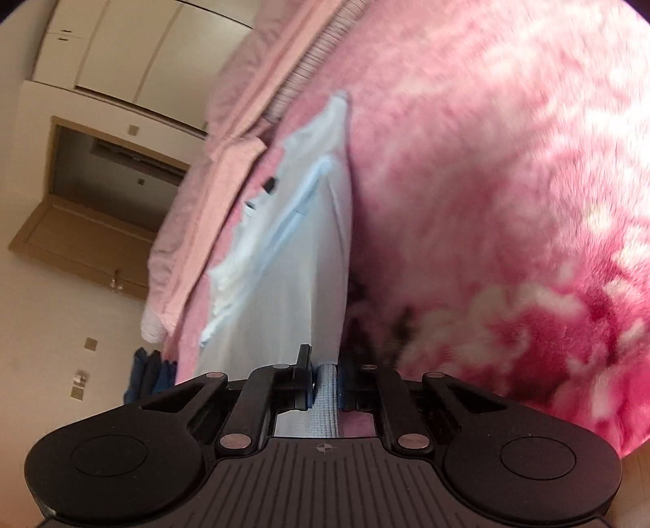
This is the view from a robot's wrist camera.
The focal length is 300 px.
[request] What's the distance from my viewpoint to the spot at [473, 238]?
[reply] 17.9 centimetres.
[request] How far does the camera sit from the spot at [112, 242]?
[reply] 205.2 centimetres.
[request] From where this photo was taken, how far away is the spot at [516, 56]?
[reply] 16.5 centimetres.
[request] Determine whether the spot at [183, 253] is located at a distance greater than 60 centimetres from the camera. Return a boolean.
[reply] True
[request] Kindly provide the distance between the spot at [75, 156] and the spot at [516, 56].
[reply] 389.1 centimetres.
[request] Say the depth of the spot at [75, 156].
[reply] 237.8 centimetres.
